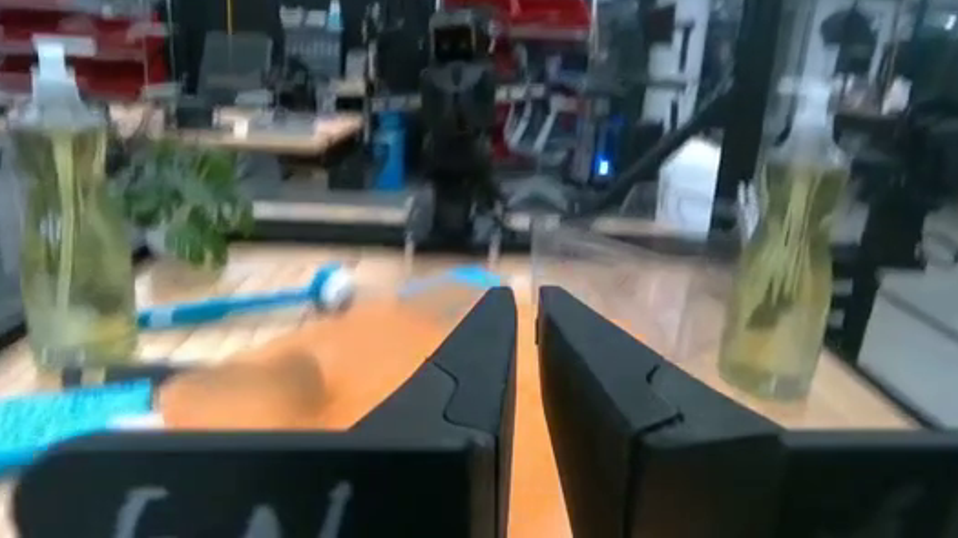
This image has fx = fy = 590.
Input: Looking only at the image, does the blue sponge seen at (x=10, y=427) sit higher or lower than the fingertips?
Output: lower
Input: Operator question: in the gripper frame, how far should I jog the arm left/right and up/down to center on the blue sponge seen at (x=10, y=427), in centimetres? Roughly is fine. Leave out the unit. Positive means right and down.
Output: (-30, 19)
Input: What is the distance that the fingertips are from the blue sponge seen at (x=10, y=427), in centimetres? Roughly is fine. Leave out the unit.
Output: 41
